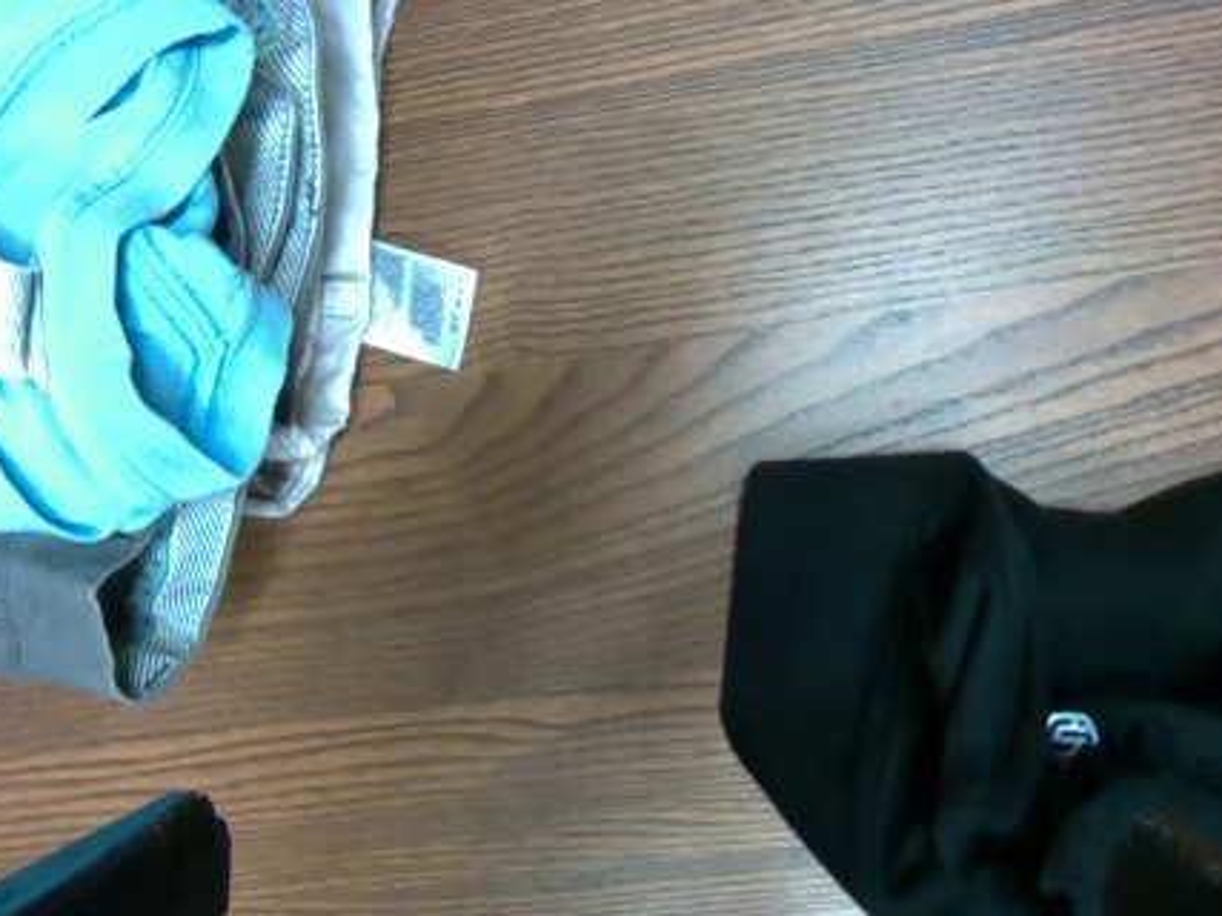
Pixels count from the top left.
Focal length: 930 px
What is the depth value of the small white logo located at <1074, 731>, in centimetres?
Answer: 27.0 centimetres.
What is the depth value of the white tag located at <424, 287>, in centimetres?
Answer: 32.8 centimetres.
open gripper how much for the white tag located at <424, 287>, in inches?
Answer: 1.3 inches.
